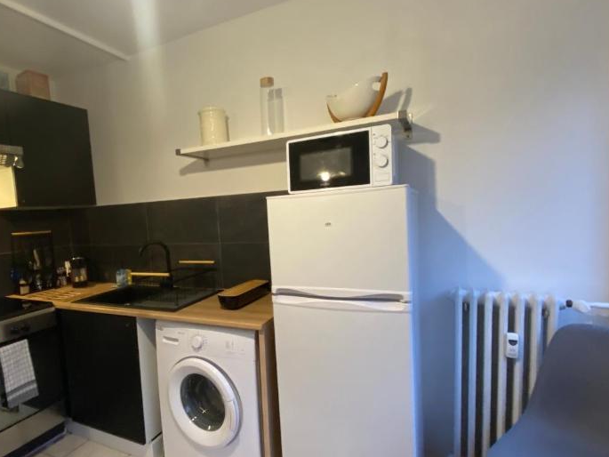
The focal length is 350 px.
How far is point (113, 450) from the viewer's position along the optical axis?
189 centimetres

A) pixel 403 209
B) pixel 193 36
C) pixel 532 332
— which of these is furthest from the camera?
pixel 193 36

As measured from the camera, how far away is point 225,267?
222cm

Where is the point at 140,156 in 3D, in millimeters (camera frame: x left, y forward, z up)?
(1205, 2408, 520)

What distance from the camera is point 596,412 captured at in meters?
1.44

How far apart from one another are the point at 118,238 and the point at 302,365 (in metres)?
1.83

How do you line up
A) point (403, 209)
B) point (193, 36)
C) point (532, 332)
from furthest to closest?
point (193, 36) > point (532, 332) > point (403, 209)

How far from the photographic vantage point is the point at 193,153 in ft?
6.70

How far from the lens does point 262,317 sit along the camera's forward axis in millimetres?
1555

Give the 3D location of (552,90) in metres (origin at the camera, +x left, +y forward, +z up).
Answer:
(-1.02, 1.73, 0.58)

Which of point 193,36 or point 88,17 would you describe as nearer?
point 88,17

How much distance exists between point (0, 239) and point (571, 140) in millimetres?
3212

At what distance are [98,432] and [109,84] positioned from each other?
2.39 metres

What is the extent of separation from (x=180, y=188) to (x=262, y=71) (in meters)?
0.90

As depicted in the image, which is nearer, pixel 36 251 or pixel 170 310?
pixel 170 310

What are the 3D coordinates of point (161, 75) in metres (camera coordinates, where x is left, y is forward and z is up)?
(1.00, 2.33, 1.04)

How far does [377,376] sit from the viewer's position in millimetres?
1340

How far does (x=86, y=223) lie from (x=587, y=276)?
10.1ft

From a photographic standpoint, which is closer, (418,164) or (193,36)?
(418,164)

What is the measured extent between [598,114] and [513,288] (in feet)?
2.58

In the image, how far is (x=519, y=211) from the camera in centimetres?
178

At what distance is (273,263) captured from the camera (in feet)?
4.70

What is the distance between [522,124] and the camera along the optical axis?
177 centimetres
